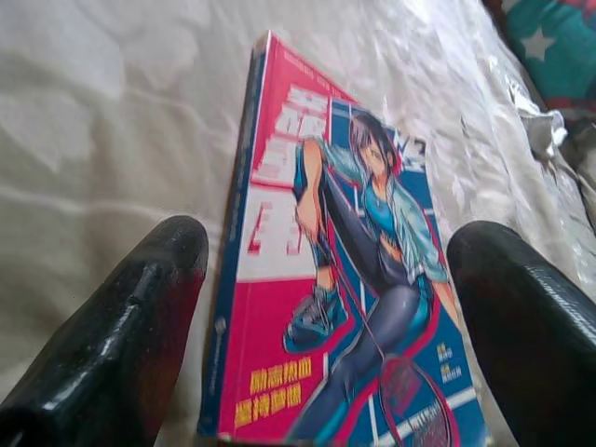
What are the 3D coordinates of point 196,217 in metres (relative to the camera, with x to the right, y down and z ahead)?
(-0.039, -0.002, 0.142)

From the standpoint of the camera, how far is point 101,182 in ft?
0.403

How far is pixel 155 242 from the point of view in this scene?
0.270 ft

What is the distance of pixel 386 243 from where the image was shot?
0.693ft

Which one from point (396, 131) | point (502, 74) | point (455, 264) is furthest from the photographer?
point (502, 74)

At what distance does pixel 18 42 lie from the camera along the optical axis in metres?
0.121

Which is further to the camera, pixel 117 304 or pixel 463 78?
pixel 463 78

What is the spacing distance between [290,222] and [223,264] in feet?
0.129

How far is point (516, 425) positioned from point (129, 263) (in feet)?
0.269

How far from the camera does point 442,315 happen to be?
214mm

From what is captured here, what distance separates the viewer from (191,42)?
176mm

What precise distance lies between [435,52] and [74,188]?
467mm

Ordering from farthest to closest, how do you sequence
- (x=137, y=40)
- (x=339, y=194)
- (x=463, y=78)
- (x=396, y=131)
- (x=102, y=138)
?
(x=463, y=78), (x=396, y=131), (x=339, y=194), (x=137, y=40), (x=102, y=138)

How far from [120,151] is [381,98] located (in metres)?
0.229

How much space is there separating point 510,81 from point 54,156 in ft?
2.767

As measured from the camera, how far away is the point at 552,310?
63mm

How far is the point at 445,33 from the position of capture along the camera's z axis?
1.768 feet

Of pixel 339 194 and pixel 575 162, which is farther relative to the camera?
pixel 575 162

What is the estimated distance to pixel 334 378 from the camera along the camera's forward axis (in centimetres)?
14.9

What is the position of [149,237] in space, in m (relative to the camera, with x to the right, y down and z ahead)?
(-0.035, 0.003, 0.086)

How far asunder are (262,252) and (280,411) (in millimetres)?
58

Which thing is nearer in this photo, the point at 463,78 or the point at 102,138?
the point at 102,138

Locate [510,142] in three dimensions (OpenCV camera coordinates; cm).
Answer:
(31.5, -12.1, 55.8)
